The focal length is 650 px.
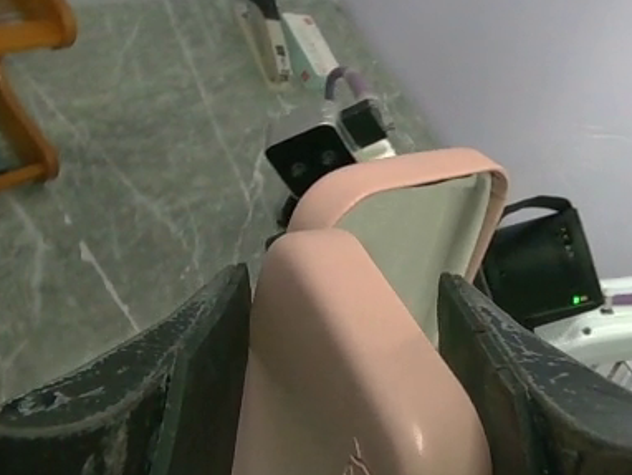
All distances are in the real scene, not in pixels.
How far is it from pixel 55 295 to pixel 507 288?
0.384 metres

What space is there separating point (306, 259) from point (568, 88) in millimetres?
878

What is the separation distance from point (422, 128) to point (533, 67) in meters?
0.193

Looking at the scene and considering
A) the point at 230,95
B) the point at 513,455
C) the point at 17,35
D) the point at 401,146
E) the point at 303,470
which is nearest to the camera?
the point at 513,455

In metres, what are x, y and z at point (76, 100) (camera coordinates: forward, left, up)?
(0.676, 0.246, 0.143)

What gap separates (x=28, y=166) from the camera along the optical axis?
584 millimetres

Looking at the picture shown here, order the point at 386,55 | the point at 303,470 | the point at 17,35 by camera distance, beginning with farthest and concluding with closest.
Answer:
the point at 386,55 > the point at 17,35 > the point at 303,470

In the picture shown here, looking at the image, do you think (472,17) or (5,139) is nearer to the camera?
(5,139)

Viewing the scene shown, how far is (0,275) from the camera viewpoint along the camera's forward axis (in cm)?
54.8

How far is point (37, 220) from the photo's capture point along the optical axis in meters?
0.590

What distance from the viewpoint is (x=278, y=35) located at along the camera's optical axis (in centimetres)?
84.4

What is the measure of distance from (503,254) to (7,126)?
0.453m

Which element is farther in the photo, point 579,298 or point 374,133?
point 579,298

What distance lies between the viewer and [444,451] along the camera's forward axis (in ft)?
0.348

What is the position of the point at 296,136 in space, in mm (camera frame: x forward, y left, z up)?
(325, 9, 51)

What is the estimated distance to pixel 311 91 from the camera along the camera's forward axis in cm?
89.8

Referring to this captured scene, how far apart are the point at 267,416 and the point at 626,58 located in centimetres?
86.7

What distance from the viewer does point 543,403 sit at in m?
0.076

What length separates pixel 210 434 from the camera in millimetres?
107

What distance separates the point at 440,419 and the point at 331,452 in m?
0.026

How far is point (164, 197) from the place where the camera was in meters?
0.677

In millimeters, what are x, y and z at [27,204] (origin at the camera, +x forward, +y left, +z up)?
(592, 257, 30)

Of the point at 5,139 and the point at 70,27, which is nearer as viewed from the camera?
the point at 70,27
